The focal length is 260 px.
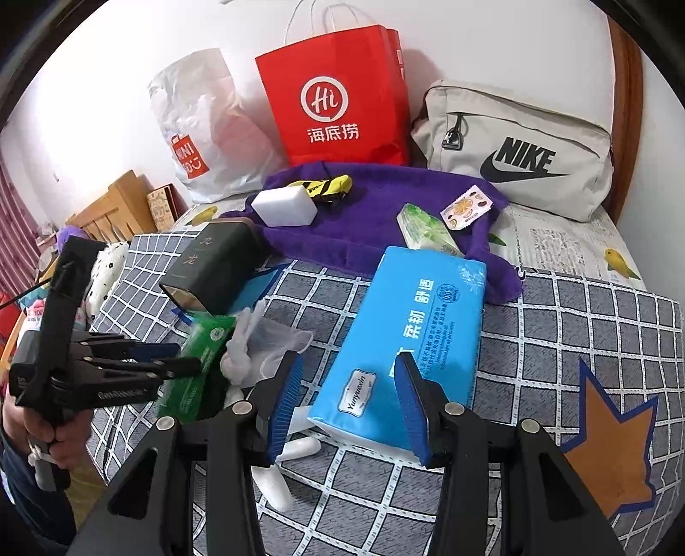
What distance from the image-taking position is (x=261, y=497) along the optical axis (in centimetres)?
14.9

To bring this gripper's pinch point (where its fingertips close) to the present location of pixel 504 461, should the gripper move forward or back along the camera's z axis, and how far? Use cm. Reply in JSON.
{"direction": "back", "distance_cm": 6.8}

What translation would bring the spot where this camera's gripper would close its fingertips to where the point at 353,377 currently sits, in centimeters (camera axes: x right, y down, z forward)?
(0.2, 1.5, 2.1)

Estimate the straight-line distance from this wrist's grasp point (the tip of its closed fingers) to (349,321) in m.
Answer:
0.120

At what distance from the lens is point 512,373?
18.0 cm

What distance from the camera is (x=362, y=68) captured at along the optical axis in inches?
11.42

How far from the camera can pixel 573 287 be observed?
0.203 metres

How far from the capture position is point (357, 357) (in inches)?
6.30

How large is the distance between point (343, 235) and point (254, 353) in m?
0.178

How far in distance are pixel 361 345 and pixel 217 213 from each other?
454 mm

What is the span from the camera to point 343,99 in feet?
1.112

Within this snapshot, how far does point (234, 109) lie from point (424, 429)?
557 mm

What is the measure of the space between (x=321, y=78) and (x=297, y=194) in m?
0.217

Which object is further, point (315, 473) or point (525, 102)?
point (525, 102)

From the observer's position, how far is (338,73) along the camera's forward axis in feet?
1.001

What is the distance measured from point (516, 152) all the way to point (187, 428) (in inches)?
17.14

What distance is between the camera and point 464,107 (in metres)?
0.295

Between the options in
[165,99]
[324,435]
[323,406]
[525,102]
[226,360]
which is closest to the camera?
[323,406]

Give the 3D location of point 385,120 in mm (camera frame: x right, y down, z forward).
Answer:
(59, -268, 351)

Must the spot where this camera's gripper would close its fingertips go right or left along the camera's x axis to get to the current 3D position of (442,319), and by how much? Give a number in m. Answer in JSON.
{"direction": "right", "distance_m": 0.060}

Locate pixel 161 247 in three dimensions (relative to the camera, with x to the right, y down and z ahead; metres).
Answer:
(-0.357, -0.084, 0.410)

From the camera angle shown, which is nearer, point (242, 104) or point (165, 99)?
point (165, 99)

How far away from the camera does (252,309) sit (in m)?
0.282

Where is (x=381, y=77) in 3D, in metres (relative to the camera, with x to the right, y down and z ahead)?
(0.050, -0.318, 0.296)

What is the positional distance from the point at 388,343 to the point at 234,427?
112 mm

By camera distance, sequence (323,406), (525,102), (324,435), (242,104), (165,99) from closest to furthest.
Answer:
1. (323,406)
2. (324,435)
3. (525,102)
4. (165,99)
5. (242,104)

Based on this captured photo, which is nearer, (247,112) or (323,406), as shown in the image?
(323,406)
